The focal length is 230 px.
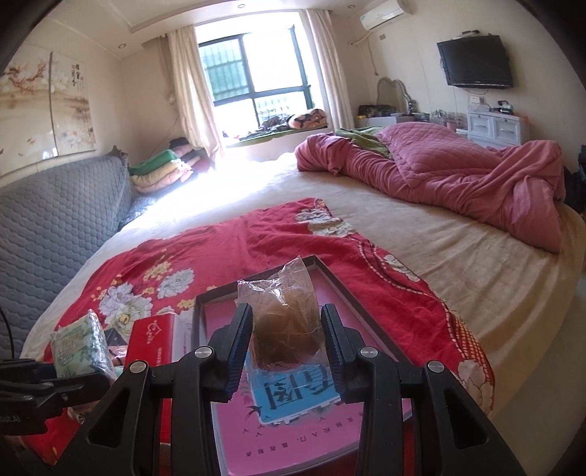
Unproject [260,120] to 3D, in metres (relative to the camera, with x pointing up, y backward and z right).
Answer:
(2.097, -3.202, -0.448)

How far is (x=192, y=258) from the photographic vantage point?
570 millimetres

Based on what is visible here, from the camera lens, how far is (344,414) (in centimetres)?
18.3

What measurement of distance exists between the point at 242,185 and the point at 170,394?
3.998 feet

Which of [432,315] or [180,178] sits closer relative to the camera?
[432,315]

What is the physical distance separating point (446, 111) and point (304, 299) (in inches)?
106.84

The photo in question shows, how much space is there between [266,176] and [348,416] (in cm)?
126.3

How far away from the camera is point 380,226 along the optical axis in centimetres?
50.7

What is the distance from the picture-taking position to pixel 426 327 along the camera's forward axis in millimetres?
239

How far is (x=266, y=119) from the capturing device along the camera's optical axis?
126.39 inches

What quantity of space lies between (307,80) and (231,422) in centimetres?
412.6

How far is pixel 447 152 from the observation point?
1.763ft

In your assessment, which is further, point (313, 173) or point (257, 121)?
point (257, 121)

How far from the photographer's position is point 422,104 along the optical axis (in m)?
1.921

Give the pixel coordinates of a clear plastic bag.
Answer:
[286, 314]

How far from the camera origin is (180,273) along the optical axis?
0.518 meters

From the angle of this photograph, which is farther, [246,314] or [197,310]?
[197,310]

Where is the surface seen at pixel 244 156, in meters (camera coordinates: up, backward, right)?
(1.232, -2.743, -0.584)
